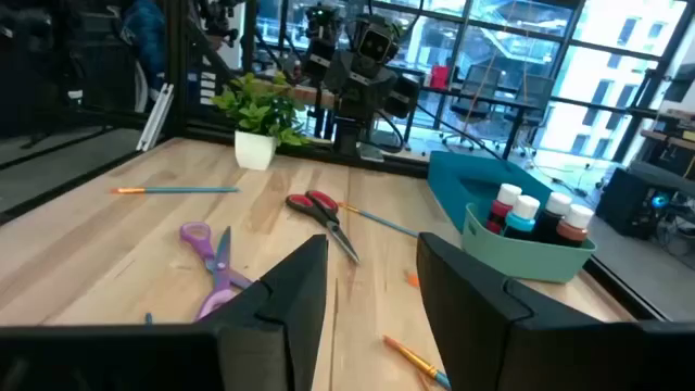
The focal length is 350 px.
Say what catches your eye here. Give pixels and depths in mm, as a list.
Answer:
- teal tray [510,244]: 426 mm
- paint bottles [521,219]: 437 mm

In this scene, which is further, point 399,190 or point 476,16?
point 476,16

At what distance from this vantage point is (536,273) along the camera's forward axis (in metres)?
0.45

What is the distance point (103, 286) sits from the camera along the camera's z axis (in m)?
0.32

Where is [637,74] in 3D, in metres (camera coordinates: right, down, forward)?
(3.149, -1.296, 3.772)

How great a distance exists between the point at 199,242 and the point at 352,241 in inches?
7.50

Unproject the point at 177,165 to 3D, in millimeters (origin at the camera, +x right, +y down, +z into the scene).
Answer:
(-291, -50, 609)

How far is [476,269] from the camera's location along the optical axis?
8.0cm

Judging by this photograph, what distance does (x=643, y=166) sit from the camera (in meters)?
3.28

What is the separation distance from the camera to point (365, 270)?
0.42 meters

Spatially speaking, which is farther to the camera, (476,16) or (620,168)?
(476,16)

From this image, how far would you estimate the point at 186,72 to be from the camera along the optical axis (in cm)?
70.0

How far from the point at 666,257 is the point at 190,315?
147.17 inches

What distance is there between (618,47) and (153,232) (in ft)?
15.91

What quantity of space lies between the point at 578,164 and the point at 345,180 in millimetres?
4452

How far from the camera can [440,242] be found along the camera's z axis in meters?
0.10

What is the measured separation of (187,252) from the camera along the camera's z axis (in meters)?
0.39
